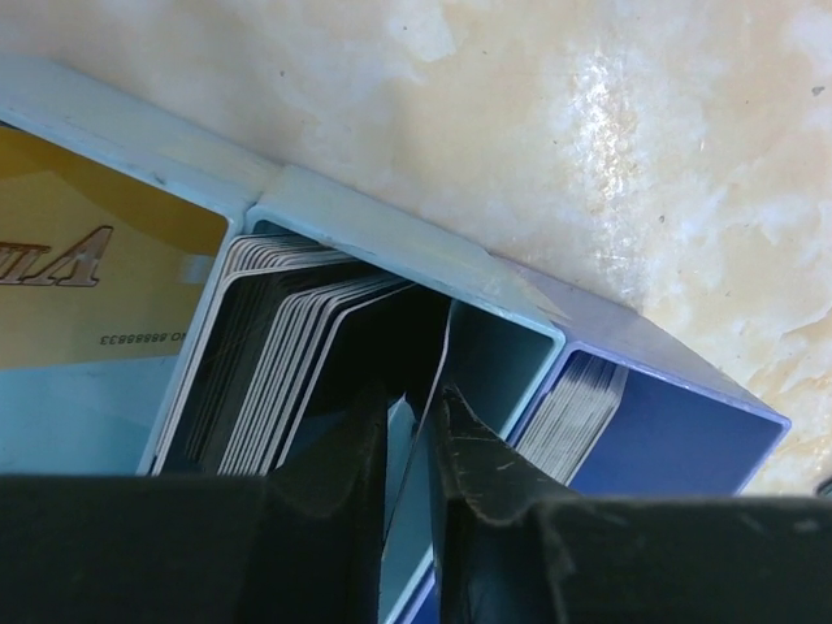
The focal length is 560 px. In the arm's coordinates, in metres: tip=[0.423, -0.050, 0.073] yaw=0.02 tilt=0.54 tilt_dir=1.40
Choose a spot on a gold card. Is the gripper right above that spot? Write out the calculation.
Gold card: pixel (5, 272)
Spot straight below the gripper: (394, 317)
Error right in the picture ≈ -0.083 m
Error up in the picture ≈ 0.038 m
Picture right, in the arm's axes = (cos(yaw), sin(yaw)) = (cos(0.02), sin(0.02)) = (1.000, 0.020)
Picture up, in the arm's axes = (-sin(yaw), cos(yaw)) = (-0.020, 1.000)
Move = error right × picture right + error up × picture up = -0.083 × (1.000, 0.020) + 0.038 × (-0.020, 1.000) = (-0.084, 0.036) m
Target = tip + move = (0.423, -0.050) + (-0.084, 0.036) = (0.339, -0.014) m
Length of the move = √((-0.084)² + 0.036²) = 0.091 m
Lined up (within 0.02 m)? 0.091 ≥ 0.02, so no
